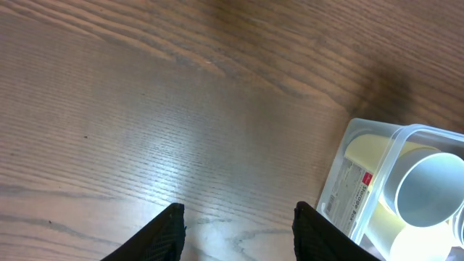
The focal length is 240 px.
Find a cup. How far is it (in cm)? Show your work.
Pixel: (423, 193)
Endpoints: (423, 148), (423, 226)
Apparent size = 226 - 148 = 78 px
Physical size ≈ 7.3 cm
Depth = focal length * physical size / apparent size = 240 * 7.3 / 78 = 22.5 cm
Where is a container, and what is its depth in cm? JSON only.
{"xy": [366, 158], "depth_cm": 24.4}
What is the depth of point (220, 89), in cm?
27.8
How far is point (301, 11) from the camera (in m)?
0.269
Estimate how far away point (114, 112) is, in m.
0.270
